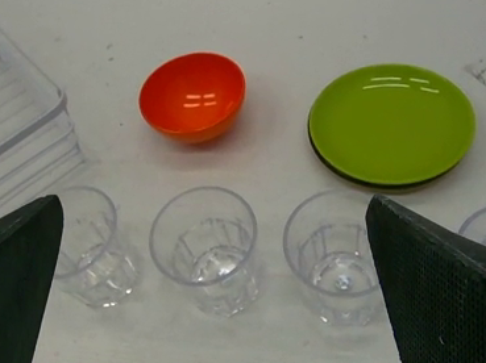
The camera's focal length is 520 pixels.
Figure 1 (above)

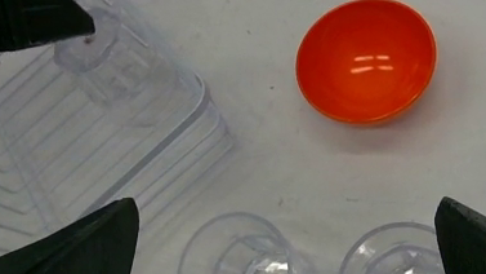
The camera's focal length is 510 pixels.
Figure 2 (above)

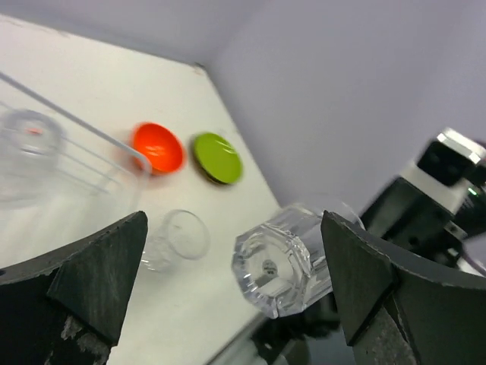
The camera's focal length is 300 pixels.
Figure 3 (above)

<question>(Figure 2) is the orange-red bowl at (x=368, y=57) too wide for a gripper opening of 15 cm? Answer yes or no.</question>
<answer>no</answer>
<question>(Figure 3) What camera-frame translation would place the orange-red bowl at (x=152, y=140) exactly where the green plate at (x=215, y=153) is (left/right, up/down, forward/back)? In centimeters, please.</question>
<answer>10.7 cm right, 1.0 cm down and 16.6 cm forward</answer>
